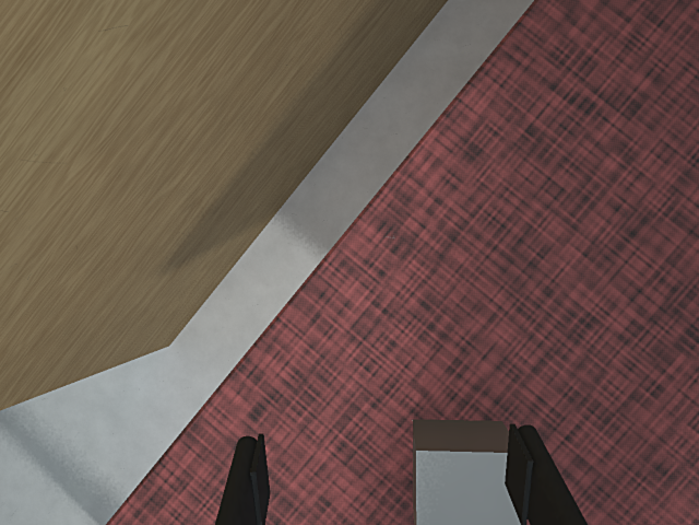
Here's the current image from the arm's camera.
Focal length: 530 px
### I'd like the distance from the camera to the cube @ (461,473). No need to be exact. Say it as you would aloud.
twenty-two centimetres

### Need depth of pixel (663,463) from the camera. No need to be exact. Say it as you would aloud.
twenty-five centimetres

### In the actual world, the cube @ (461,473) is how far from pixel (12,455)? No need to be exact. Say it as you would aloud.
one hundred two centimetres

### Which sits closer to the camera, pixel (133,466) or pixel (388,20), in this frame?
pixel (388,20)

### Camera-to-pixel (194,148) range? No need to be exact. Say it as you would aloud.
forty-nine centimetres

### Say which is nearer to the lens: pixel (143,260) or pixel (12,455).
pixel (143,260)

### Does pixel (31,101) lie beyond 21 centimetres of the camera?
yes

